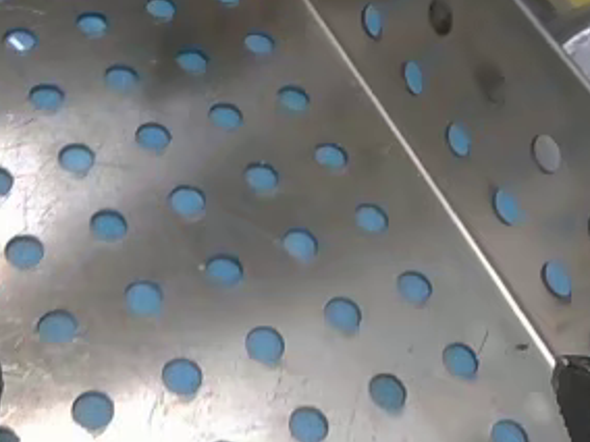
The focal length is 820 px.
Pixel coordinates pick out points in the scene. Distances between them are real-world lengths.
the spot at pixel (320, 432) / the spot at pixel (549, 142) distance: 6cm
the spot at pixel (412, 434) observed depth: 13cm
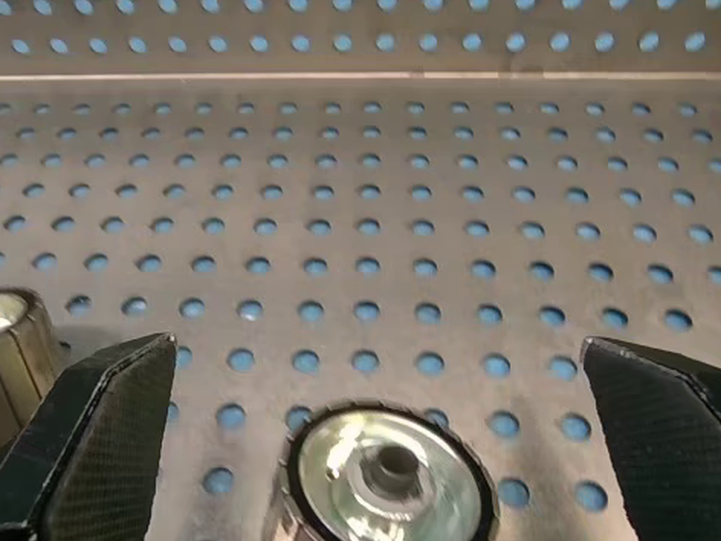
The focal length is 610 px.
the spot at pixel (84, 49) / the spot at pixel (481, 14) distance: 15cm
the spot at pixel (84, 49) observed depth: 23cm
